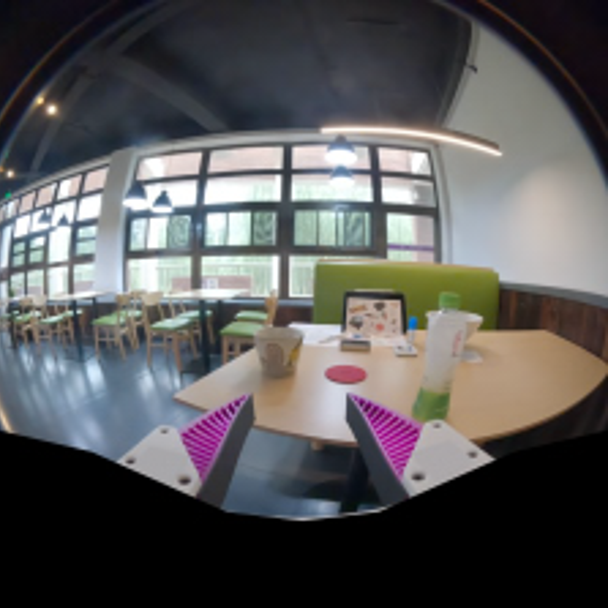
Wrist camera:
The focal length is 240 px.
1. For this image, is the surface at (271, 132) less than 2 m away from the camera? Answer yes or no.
No.
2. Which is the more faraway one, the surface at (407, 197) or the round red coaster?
The surface at (407, 197).
